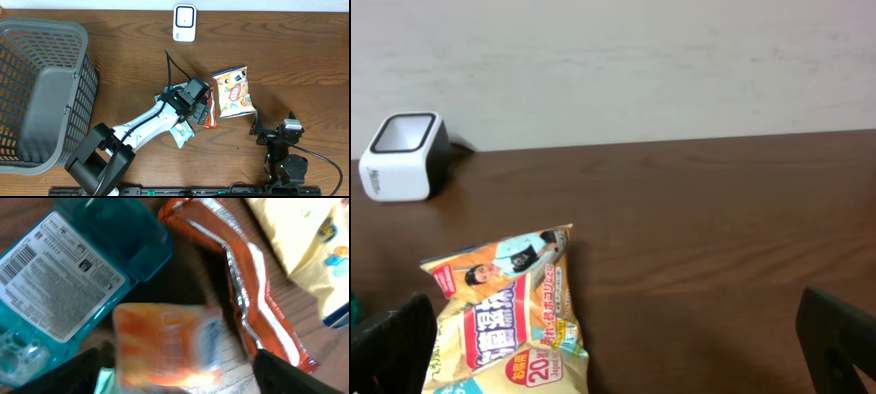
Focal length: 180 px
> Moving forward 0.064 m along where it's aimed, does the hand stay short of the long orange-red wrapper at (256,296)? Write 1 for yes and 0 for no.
0
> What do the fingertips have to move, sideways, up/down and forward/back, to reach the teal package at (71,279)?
Roughly 0.060 m to the left, 0.036 m up and 0.025 m forward.
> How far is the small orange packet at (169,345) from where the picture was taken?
About 0.109 m from the camera.
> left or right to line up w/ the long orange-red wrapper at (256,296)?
Right!
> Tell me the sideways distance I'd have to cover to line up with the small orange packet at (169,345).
Should be 0.003 m to the left.
